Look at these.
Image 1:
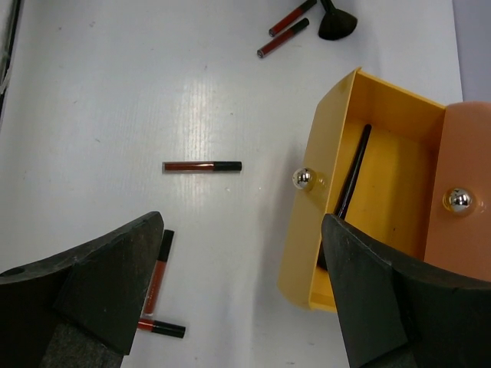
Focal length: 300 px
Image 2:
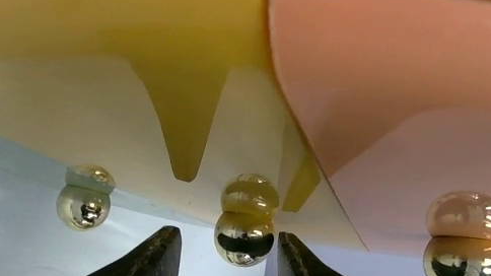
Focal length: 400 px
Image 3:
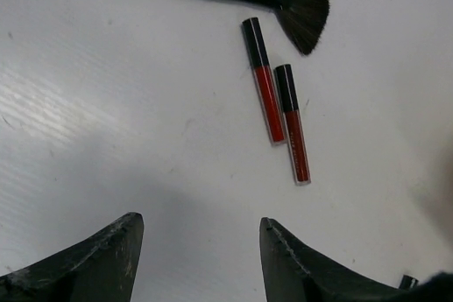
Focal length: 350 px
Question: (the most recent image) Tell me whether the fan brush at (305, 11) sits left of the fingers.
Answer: nope

